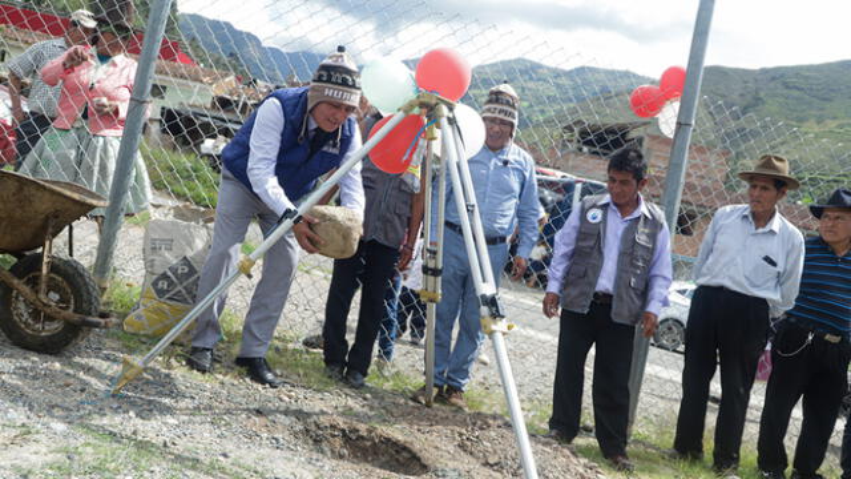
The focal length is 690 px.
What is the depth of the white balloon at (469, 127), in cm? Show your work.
Edge pixels: (459, 102), (474, 156)
True span ~ 29.4 cm
Span in pixels = sqrt((474 - 459)**2 + (156 - 102)**2) = 56 px
Depth = focal length * true span / span in pixels = 690 * 29.4 / 56 = 362.2 cm
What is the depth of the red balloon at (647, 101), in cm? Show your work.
Edge pixels: (629, 101), (666, 101)
True span ~ 24.4 cm
Span in pixels = 666 - 629 = 37 px
Depth = focal length * true span / span in pixels = 690 * 24.4 / 37 = 455.0 cm
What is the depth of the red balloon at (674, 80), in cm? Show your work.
Edge pixels: (672, 66), (672, 100)
True span ~ 21.8 cm
Span in pixels = 100 - 66 = 34 px
Depth = focal length * true span / span in pixels = 690 * 21.8 / 34 = 442.4 cm
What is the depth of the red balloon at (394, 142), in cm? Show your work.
Edge pixels: (394, 115), (394, 174)
True span ~ 30.3 cm
Span in pixels = 174 - 115 = 59 px
Depth = focal length * true span / span in pixels = 690 * 30.3 / 59 = 354.4 cm
